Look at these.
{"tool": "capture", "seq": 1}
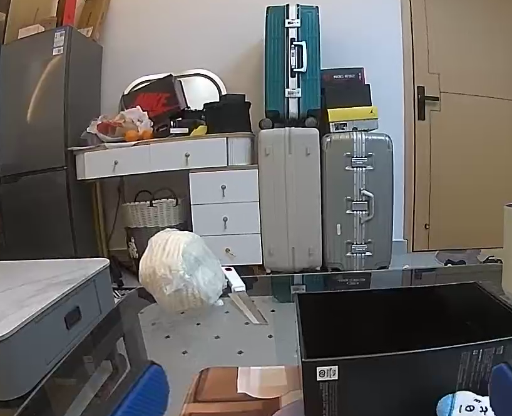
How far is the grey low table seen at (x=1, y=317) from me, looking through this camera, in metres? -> 0.69
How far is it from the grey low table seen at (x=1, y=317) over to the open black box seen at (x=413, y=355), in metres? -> 0.84
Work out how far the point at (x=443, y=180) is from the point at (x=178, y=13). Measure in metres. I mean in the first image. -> 1.98
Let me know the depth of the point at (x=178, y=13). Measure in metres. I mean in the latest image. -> 2.19
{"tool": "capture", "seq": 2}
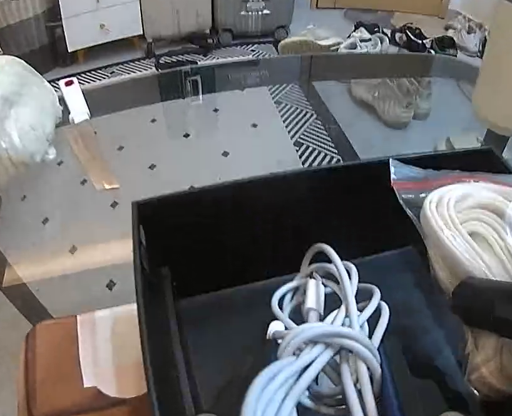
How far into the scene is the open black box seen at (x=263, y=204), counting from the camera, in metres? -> 0.17
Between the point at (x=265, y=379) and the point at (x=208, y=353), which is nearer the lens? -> point at (x=265, y=379)
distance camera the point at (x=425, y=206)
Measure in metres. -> 0.14
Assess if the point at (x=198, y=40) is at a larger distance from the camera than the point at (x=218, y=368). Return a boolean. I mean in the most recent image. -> true
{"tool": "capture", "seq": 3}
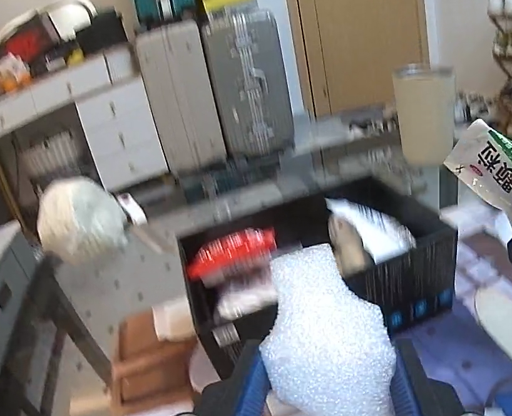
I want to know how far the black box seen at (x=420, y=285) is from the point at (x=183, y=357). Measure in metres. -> 0.18
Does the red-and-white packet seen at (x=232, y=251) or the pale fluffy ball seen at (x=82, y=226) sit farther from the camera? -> pale fluffy ball
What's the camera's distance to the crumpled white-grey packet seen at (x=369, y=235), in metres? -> 0.24
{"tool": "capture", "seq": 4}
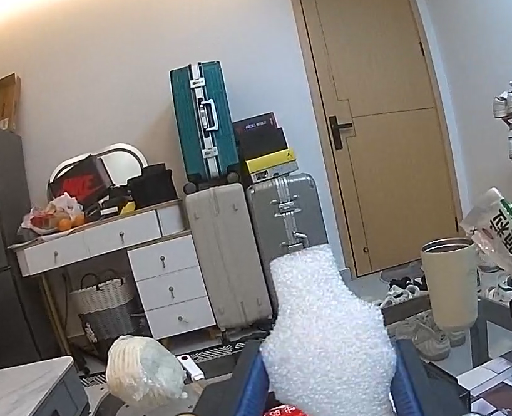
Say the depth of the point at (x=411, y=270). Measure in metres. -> 2.24
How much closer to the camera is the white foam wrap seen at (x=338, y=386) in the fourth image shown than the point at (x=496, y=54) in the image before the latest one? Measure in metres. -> 1.31
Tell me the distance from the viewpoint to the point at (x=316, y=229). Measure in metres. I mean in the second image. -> 0.18
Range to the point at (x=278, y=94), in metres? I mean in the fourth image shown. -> 2.31
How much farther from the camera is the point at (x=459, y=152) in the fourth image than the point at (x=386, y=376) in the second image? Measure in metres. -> 2.30
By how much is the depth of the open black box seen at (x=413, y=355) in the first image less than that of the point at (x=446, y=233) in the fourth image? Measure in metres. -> 2.25
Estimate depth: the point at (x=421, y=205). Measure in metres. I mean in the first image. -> 2.22
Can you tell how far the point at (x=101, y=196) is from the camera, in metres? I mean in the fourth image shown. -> 2.02
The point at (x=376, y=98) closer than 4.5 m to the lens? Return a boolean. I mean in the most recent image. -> true
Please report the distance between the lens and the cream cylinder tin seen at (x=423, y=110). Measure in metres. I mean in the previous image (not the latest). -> 0.43
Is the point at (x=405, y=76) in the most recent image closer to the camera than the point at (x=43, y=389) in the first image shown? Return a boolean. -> false
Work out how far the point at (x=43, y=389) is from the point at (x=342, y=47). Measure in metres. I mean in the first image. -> 2.26
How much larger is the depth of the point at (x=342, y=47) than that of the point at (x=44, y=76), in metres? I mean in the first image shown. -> 0.35
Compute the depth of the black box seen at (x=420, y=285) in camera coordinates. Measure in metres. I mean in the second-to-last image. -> 0.23
